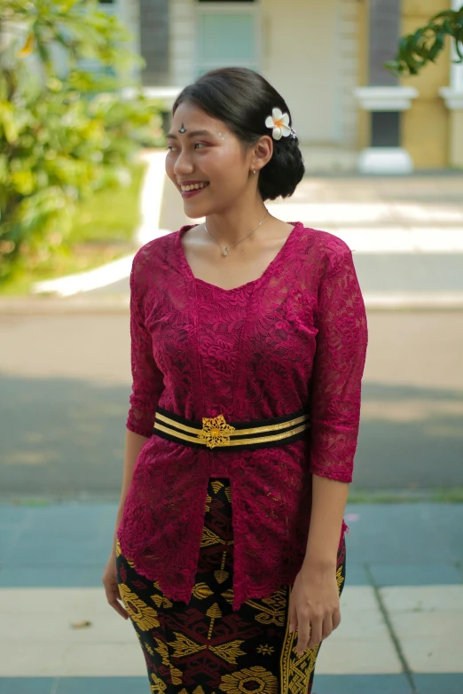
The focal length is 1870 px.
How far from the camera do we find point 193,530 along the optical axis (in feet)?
12.3

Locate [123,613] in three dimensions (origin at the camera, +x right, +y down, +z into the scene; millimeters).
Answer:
(-254, 629, 4395)

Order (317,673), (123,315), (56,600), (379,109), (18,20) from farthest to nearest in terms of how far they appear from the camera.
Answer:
(379,109)
(123,315)
(18,20)
(56,600)
(317,673)

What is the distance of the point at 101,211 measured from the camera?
75.7ft

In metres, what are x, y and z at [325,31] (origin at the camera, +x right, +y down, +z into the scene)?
(1.64, -5.49, 32.42)

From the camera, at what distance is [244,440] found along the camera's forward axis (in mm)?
3665

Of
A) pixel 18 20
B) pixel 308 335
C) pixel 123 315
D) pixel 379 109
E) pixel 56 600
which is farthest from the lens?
pixel 379 109

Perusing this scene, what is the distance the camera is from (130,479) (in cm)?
421

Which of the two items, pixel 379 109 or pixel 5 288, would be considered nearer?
pixel 5 288

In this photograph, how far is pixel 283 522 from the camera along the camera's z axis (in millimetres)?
3729

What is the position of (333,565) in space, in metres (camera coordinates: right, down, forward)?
(0.20, 0.43, 3.64)

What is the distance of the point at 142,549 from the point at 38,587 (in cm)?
374

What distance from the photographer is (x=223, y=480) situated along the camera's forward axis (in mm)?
3703

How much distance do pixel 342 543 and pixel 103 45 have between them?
13.1 meters

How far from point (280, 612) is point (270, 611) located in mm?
23

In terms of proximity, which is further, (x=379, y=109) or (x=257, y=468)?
(x=379, y=109)

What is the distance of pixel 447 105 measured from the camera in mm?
30877

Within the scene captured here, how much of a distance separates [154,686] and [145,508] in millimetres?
429

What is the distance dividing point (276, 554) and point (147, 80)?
26607mm

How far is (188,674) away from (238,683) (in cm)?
12

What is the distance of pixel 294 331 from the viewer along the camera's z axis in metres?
3.60

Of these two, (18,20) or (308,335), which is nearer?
(308,335)

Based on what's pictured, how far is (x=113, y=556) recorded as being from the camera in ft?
13.8
